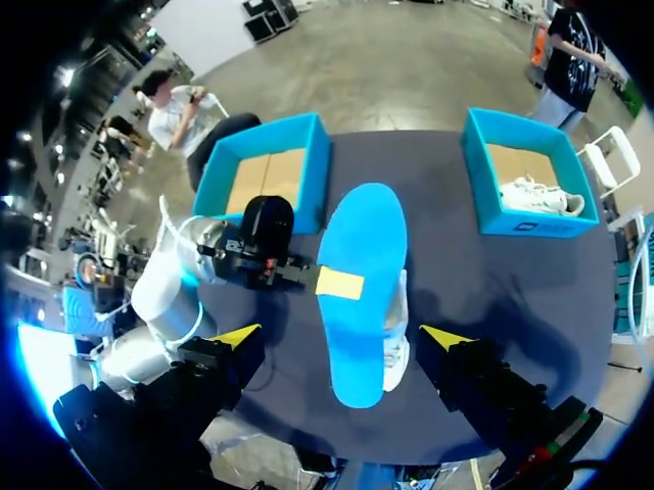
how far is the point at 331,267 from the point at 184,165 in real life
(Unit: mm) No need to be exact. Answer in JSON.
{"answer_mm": 3101}
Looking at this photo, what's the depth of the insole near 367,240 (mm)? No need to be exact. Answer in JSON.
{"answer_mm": 212}
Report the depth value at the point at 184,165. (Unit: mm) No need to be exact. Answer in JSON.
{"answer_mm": 2167}
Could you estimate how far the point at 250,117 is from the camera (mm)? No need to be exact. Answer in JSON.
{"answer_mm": 1240}
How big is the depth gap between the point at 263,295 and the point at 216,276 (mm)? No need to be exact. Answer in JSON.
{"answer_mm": 308}
